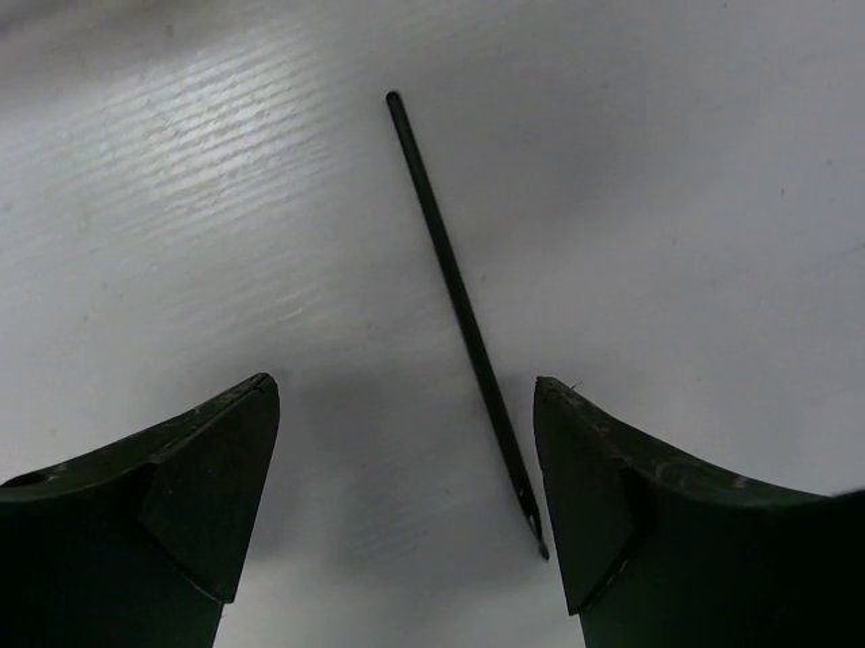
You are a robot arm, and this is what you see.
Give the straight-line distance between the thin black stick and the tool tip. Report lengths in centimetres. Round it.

About 3 cm.

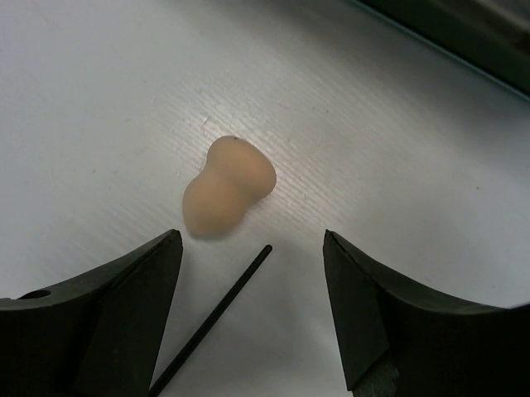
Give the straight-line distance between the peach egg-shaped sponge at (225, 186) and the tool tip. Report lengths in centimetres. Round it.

About 3 cm.

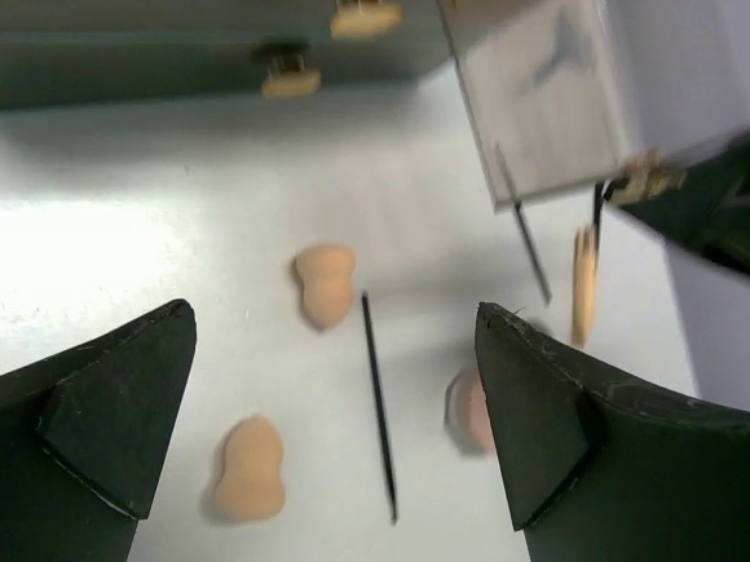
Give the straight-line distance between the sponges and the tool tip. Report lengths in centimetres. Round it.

About 17 cm.

